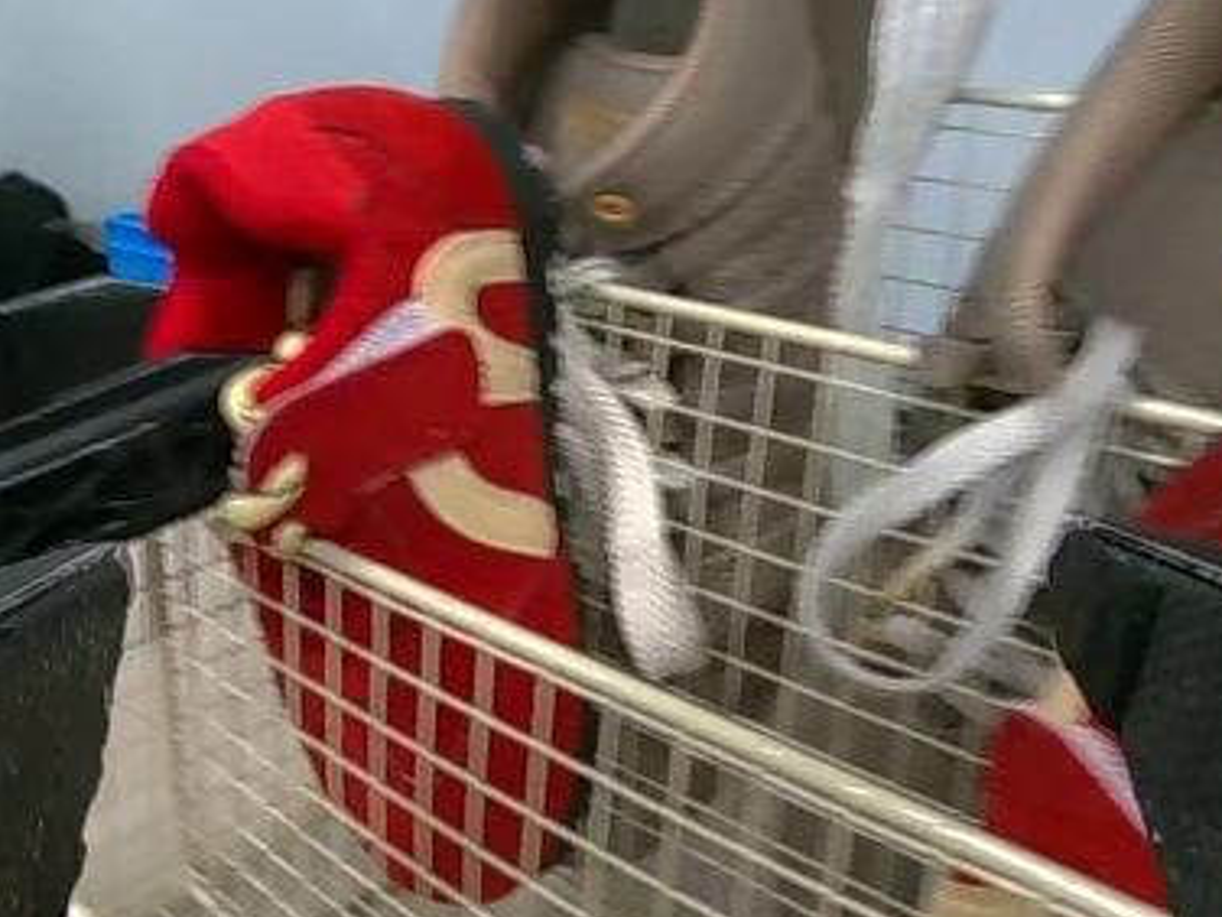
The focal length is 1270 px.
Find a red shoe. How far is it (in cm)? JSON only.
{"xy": [394, 427], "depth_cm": 22.3}
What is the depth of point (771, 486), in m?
0.256
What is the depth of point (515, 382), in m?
0.230
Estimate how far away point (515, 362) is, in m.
0.231
